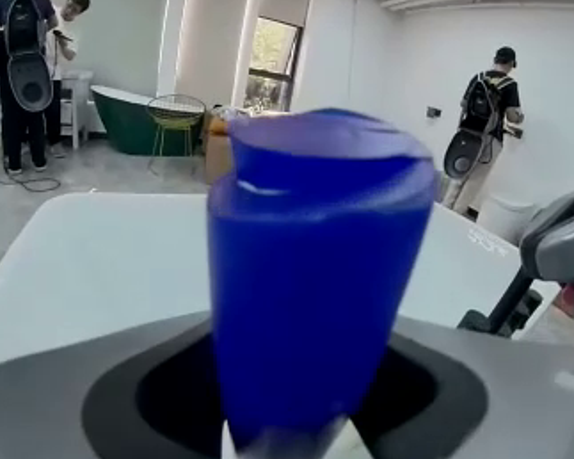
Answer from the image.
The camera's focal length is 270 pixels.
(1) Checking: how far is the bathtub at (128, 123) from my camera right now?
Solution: 230.8 cm
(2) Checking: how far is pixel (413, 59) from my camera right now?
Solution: 332.7 cm
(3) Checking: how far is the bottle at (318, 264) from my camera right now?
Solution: 5.9 cm
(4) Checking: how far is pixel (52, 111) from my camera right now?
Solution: 200.4 cm
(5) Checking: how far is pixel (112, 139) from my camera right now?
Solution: 248.0 cm
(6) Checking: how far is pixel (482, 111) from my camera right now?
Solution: 185.8 cm
